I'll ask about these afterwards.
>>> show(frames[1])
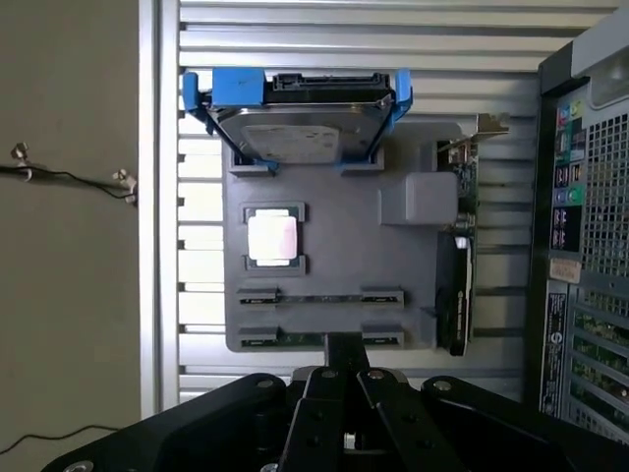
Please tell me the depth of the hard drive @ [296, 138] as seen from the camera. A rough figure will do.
~25 cm
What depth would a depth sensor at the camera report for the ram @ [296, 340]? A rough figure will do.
~34 cm
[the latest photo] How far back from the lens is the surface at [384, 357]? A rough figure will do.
~36 cm
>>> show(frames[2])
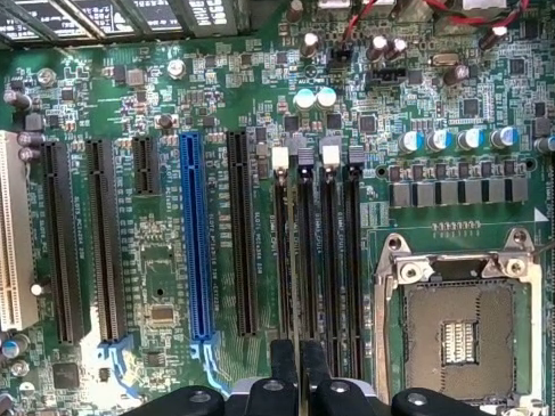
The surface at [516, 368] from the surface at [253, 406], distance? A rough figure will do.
~16 cm
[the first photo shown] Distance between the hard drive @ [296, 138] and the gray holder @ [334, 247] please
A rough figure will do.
~13 cm
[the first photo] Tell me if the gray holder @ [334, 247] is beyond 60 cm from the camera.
No
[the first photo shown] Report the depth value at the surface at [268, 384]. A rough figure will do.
~10 cm
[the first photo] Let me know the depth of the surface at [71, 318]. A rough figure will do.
~125 cm
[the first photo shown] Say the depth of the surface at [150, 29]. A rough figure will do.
~35 cm
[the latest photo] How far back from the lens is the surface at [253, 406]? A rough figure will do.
~10 cm
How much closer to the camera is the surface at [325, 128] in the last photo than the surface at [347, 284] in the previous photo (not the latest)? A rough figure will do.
15 cm
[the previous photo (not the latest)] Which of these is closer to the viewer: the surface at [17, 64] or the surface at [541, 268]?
The surface at [541, 268]
